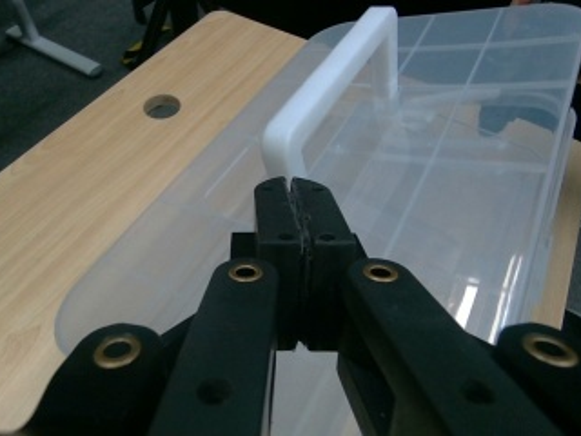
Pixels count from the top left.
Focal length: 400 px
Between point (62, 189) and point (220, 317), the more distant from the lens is point (62, 189).
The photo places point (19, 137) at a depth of 132 cm.
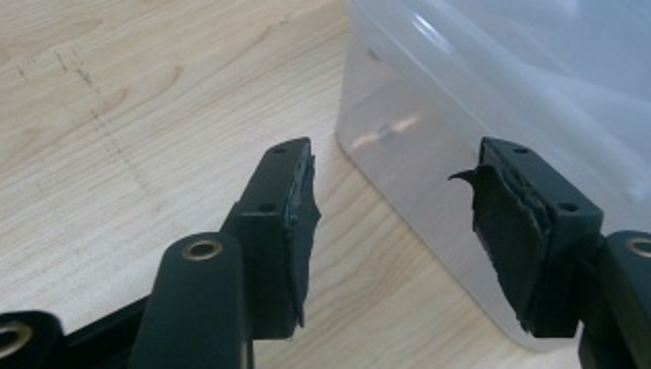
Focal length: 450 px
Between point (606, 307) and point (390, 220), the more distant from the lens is point (390, 220).
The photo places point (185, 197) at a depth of 24 cm.
